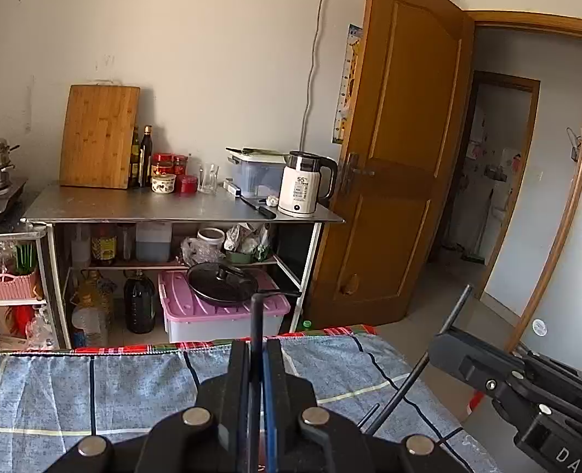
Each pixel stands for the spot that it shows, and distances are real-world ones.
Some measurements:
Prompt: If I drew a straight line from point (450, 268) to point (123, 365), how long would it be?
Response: ~11 ft

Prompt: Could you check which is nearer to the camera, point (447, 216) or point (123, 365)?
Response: Point (123, 365)

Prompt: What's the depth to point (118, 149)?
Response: ~4 ft

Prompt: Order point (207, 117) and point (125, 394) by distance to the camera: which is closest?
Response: Point (125, 394)

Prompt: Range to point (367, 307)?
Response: ~6 ft

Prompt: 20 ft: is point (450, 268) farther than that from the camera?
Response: No

